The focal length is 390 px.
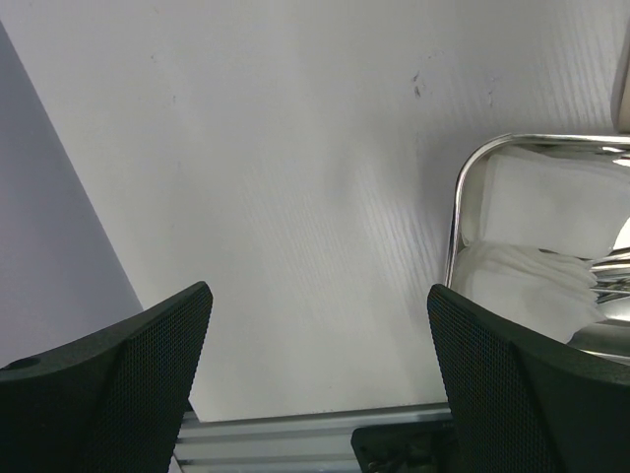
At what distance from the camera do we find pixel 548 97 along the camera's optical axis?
219 millimetres

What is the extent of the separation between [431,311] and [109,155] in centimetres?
29.0

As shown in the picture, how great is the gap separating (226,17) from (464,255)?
218 mm

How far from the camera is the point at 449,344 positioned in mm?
125

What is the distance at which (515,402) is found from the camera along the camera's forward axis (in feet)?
0.27

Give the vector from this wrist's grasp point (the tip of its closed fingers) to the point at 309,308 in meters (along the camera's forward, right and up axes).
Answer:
(0.163, -0.009, -0.036)

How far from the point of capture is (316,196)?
10.94 inches

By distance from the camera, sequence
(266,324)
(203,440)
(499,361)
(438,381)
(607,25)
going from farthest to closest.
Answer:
(203,440)
(266,324)
(438,381)
(607,25)
(499,361)

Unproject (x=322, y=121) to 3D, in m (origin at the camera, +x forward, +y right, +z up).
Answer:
(0.258, 0.001, 0.079)

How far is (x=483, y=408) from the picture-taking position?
0.10m

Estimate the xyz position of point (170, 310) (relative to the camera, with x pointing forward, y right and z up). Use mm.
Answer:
(112, -44, -21)

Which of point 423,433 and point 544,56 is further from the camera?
point 423,433

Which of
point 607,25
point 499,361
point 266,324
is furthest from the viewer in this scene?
point 266,324

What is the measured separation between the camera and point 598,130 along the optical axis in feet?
0.72

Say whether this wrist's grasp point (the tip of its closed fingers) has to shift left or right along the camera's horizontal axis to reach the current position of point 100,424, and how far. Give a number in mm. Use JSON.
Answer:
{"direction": "left", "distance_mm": 43}

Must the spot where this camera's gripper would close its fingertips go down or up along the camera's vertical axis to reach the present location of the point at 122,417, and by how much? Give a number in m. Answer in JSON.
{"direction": "down", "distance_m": 0.019}

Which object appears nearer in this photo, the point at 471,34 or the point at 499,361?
the point at 499,361

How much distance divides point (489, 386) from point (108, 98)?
32.4 centimetres

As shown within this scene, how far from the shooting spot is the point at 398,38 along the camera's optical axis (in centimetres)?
23.0

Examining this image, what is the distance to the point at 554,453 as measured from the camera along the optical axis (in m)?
0.07

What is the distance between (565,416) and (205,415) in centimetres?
39.1

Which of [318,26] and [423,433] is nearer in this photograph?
[318,26]

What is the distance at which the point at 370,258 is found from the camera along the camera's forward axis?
11.14 inches

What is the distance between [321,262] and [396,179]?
0.09 meters

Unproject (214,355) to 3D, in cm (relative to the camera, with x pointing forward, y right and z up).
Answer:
(35.8, -10.1, -10.8)

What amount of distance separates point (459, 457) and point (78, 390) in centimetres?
29.0

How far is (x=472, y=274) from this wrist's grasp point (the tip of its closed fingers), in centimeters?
12.2
